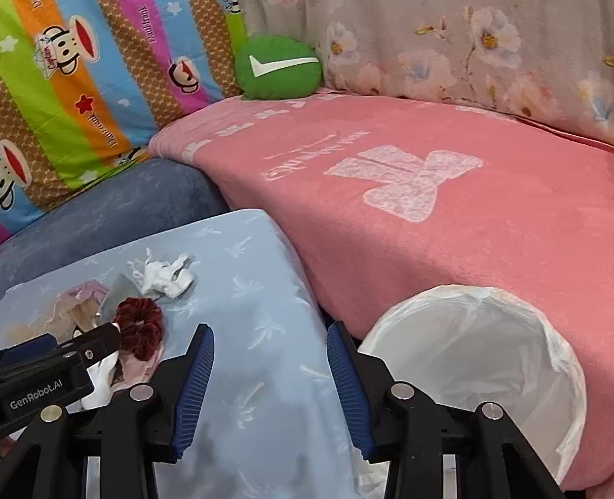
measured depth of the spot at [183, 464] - 22.4 centimetres
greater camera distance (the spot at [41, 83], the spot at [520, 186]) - the spot at [41, 83]
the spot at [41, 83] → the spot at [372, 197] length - 99.6 centimetres
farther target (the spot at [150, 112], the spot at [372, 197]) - the spot at [150, 112]
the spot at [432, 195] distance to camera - 45.1 centimetres
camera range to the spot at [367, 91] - 106.5 centimetres
